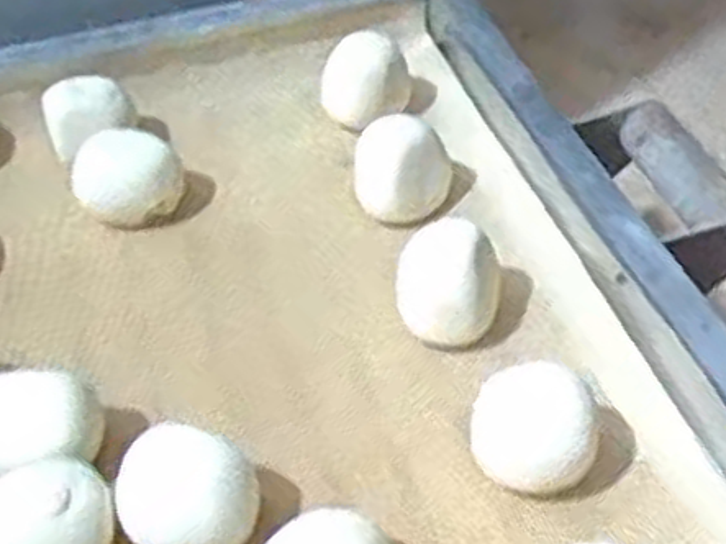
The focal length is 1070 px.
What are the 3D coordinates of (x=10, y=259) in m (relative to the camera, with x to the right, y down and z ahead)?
(-0.182, -0.007, 0.560)

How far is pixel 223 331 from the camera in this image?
0.541 meters

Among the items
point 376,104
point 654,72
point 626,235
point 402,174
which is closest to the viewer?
point 626,235

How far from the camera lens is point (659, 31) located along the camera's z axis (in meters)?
1.188

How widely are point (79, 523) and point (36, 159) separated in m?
0.260

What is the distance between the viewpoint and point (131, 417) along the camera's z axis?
47.9 centimetres

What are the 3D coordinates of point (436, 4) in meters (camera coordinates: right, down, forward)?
(0.047, -0.170, 0.672)

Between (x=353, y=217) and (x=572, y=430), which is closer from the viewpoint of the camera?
(x=572, y=430)

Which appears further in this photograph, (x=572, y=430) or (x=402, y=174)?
(x=402, y=174)

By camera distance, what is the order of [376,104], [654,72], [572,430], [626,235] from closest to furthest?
[572,430] < [626,235] < [376,104] < [654,72]

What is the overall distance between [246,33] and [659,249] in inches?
11.52

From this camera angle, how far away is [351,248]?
572 mm

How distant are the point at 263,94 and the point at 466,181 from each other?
0.442 ft

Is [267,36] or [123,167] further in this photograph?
[267,36]

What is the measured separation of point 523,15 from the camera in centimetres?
116.3

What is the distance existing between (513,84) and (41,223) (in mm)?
268

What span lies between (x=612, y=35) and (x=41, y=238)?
31.54 inches

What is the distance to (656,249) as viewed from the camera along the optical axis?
48.3 centimetres

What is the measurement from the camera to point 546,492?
1.422ft

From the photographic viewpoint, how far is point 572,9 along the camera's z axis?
3.871 feet

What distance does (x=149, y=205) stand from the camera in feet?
1.895

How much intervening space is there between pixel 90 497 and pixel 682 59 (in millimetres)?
940

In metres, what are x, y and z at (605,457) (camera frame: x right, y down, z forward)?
(0.099, 0.076, 0.437)
